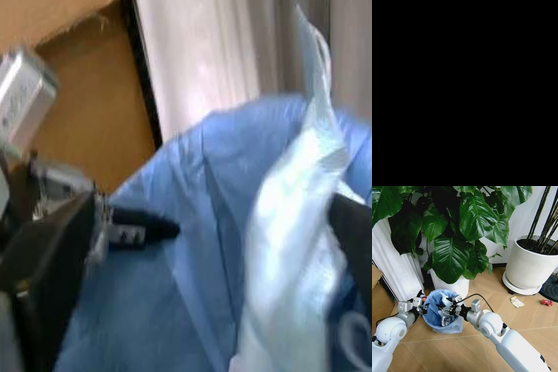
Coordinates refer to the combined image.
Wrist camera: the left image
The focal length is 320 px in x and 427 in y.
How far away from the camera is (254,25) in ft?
1.811

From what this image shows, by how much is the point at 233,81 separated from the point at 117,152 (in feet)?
1.035

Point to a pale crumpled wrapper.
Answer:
(290, 261)

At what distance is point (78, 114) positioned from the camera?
0.682 m

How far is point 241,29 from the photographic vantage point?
55.3 cm

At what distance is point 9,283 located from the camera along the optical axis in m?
0.074

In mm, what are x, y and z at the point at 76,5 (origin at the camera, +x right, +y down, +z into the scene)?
(-197, -241, 574)

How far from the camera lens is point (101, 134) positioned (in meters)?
0.729

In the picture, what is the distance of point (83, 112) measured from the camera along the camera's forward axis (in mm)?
689

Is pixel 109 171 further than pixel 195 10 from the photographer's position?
Yes

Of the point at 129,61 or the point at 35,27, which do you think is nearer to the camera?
the point at 35,27

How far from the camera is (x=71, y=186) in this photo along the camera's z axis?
0.288 meters

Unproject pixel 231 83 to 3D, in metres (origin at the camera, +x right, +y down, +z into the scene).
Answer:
(0.082, -0.141, 0.601)

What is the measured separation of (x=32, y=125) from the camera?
232mm

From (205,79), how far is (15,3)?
1.109 ft

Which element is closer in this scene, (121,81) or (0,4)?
(0,4)

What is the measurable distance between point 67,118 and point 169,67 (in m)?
0.233

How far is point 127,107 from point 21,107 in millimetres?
538
